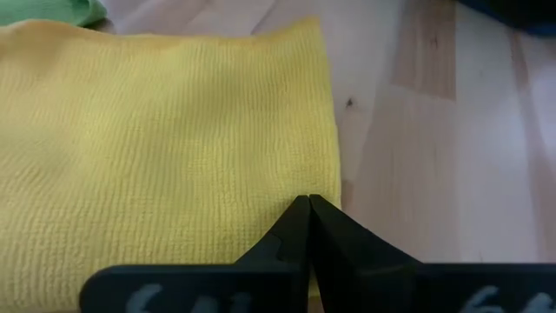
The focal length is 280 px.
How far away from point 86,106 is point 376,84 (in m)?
0.137

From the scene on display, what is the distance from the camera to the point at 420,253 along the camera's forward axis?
0.095 metres

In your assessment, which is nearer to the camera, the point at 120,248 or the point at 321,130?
the point at 120,248

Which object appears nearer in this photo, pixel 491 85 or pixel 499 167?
pixel 499 167

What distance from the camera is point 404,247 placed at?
0.314 ft

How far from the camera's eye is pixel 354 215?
4.01 inches

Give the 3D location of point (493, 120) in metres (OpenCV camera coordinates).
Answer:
(0.101, -0.019, 0.132)

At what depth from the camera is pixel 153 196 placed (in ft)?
0.327

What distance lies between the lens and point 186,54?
13.9 cm

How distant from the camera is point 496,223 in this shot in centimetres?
10.0

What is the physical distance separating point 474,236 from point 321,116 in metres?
0.073

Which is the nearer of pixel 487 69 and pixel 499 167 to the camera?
pixel 499 167

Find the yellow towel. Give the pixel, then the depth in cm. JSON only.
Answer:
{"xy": [166, 148], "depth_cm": 11.1}

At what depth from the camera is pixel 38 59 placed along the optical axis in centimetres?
13.0

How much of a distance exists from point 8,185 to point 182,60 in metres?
0.084

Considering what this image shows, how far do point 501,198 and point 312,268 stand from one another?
0.078 meters

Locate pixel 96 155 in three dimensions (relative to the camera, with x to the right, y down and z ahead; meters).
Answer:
(-0.070, -0.002, 0.107)

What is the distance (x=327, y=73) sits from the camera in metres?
0.139
